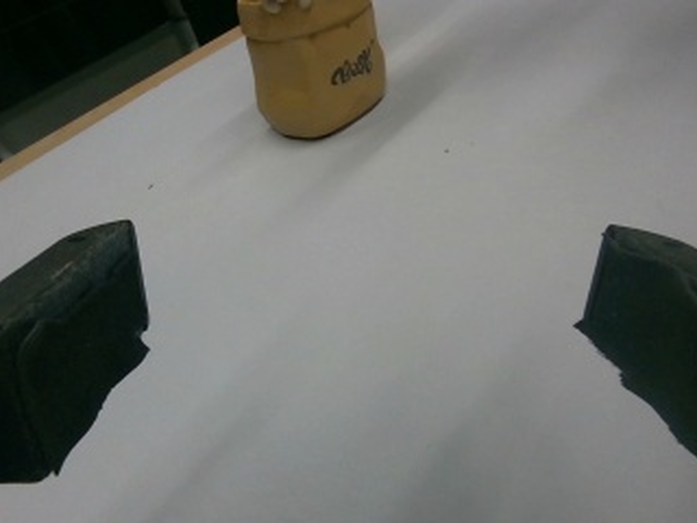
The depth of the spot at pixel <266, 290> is 7.9 in.
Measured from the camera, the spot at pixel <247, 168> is 11.0 in away.
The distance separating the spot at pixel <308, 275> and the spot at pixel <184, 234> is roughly 3.3 in.
